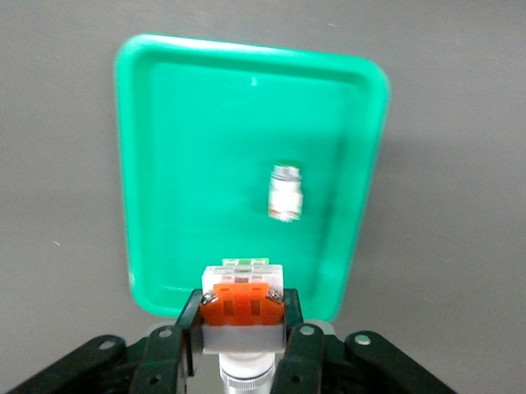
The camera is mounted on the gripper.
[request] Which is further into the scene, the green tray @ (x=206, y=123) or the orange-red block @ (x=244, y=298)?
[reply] The green tray.
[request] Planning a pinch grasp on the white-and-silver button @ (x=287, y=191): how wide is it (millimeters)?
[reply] 35 mm.
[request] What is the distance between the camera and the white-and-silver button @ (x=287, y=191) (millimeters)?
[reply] 340 mm.
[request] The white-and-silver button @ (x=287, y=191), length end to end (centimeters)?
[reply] 6.1 cm.
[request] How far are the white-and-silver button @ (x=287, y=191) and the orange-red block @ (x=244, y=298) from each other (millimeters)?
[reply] 214 mm.
